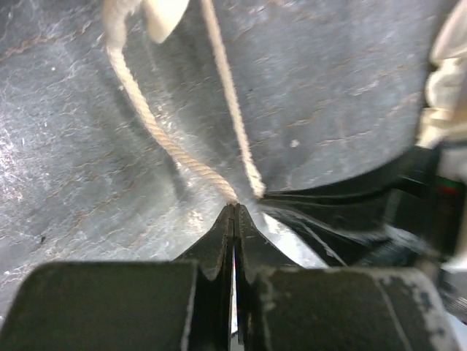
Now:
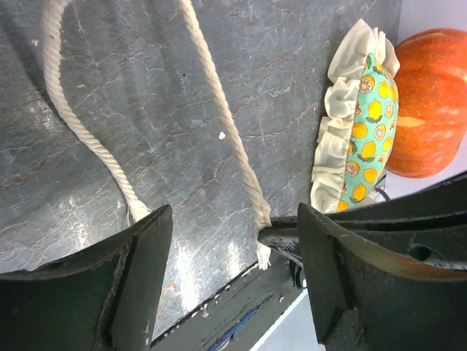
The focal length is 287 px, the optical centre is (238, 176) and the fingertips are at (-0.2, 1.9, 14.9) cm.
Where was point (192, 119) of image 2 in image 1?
[261, 131]
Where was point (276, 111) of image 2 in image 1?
[360, 110]
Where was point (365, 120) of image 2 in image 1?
out of view
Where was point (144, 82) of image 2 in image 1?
[213, 104]
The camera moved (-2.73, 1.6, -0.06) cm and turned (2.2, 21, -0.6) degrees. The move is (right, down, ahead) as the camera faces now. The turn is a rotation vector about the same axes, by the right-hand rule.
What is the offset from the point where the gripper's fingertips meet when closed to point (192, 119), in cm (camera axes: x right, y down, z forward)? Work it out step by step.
Same point in image 1: (261, 131)
Lens distortion: small
With the camera's turn undone = (261, 131) rotated by (-2.2, -21, 0.6) degrees = (154, 141)
Disparity in x = 154 − 192 = -38 px
Pixels from centre = 154 − 238 = -84 px
Depth = (focal length × move right − pixels from centre × move ahead) ÷ disparity = (287 × (-2.73) − (-84) × (-0.06)) ÷ (-38) = (-783.51 − 5.04) ÷ (-38) = -788.55 ÷ (-38) = 20.8 cm
Right of the camera = (x − centre x) × depth ÷ focal length = (192 − 238) × 20.8 ÷ 287 = -3.3 cm
Down from the camera = (y − centre y) × depth ÷ focal length = (119 − 176) × 20.8 ÷ 287 = -4.1 cm
Offset = (right, down, depth) − fingertips = (-3.3, -4.1, 20.8) − (-0.2, 1.9, 14.9) = (-3.1, -6.0, 5.9) cm
Between the fingers? no
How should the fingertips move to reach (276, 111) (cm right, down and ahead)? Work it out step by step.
Same point in image 1: (360, 110)
Lens distortion: small
With the camera's turn undone = (360, 110) rotated by (-2.2, -21, 0.6) degrees = (248, 127)
Disparity in x = 248 − 276 = -28 px
Pixels from centre = 248 − 238 = 10 px
Depth = (focal length × move right − pixels from centre × move ahead) ÷ disparity = (287 × (-2.73) − 10 × (-0.06)) ÷ (-28) = (-783.51 − (-0.6)) ÷ (-28) = -782.91 ÷ (-28) = 28.0 cm
Right of the camera = (x − centre x) × depth ÷ focal length = (276 − 238) × 28.0 ÷ 287 = 3.7 cm
Down from the camera = (y − centre y) × depth ÷ focal length = (111 − 176) × 28.0 ÷ 287 = -6.3 cm
Offset = (right, down, depth) − fingertips = (3.7, -6.3, 28.0) − (-0.2, 1.9, 14.9) = (3.9, -8.2, 13.1) cm
Between the fingers? no
